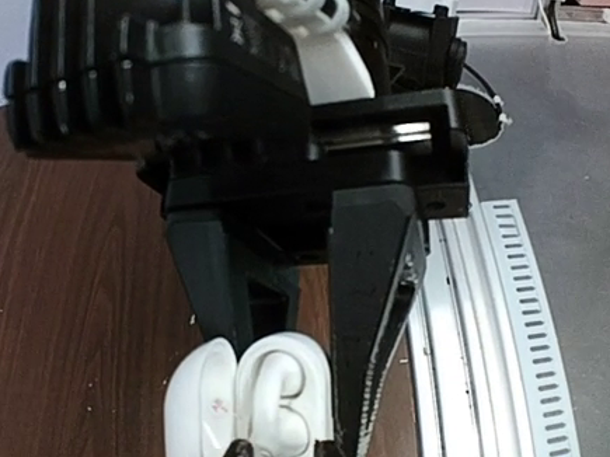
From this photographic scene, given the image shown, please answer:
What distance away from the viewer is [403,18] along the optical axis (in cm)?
37.3

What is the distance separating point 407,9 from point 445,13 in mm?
34

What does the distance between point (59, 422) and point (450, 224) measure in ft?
1.318

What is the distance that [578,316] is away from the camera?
365mm

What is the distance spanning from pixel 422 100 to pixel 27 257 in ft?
1.586

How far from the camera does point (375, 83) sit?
14.6 cm

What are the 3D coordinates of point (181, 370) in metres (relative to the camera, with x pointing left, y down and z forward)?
(0.030, 0.035, 0.108)

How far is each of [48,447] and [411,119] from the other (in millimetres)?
405

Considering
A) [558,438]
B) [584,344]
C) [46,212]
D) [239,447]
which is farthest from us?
[46,212]

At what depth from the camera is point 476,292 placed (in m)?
0.390

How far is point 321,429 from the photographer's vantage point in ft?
0.359

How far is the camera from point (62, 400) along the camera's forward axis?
0.368 m

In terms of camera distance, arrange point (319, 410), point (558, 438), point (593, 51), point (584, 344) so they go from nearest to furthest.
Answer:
point (319, 410) < point (558, 438) < point (584, 344) < point (593, 51)

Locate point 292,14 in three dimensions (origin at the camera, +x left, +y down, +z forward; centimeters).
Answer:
(0.2, -4.0, 8.1)

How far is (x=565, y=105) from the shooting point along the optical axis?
499 millimetres

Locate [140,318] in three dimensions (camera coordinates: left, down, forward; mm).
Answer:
(149, 83, 408)

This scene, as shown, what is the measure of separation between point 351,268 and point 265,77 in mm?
59

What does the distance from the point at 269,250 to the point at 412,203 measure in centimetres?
5.9

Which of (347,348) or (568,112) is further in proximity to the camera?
(568,112)

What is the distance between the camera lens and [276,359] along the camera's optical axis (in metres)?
0.114

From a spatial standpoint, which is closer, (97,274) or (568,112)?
(97,274)

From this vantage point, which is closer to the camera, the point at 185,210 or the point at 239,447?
the point at 239,447

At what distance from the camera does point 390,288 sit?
11.4cm
